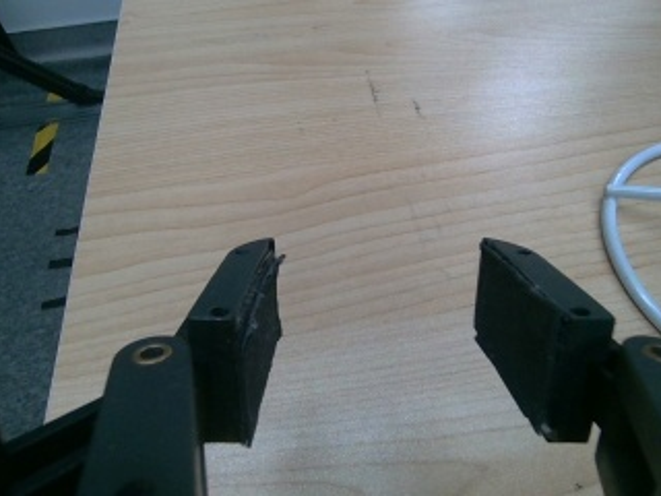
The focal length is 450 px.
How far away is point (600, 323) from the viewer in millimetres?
70

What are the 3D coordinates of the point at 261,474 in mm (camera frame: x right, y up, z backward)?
(-21, -70, -138)

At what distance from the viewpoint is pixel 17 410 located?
732 mm

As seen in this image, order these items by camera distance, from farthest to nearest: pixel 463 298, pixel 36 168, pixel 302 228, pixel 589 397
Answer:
1. pixel 36 168
2. pixel 302 228
3. pixel 463 298
4. pixel 589 397

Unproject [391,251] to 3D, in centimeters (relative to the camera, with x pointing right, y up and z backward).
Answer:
(2.5, -0.1, -18.4)

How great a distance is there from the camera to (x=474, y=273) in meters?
0.18

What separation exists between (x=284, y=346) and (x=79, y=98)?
1201mm

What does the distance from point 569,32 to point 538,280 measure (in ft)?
0.87

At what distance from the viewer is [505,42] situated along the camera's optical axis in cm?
27.0

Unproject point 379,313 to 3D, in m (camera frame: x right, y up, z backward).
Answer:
(0.018, -0.024, -0.168)

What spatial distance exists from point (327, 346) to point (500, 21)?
24.4 cm

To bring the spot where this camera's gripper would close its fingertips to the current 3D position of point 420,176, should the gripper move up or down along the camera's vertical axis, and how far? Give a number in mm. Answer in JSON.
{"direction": "up", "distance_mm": 39}

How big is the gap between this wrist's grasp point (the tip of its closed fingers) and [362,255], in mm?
71

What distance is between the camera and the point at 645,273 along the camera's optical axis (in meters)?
0.17

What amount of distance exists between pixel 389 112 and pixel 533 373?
7.14 inches

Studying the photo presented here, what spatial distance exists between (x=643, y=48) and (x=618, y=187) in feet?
0.43

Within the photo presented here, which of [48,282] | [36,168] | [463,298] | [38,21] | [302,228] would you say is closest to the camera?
[463,298]

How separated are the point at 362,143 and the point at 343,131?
1.3 centimetres

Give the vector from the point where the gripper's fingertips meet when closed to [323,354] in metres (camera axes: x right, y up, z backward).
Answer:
(-0.013, -0.031, -0.047)

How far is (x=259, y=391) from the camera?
8.5 cm

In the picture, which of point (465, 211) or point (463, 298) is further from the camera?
point (465, 211)

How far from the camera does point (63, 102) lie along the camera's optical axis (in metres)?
1.18

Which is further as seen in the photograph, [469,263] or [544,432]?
[469,263]

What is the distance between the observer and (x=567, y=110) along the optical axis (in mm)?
233

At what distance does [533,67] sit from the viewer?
10.04 inches

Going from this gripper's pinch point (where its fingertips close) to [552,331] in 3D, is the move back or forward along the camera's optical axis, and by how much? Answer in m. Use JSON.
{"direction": "back", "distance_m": 0.039}

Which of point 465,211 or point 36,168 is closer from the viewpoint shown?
point 465,211
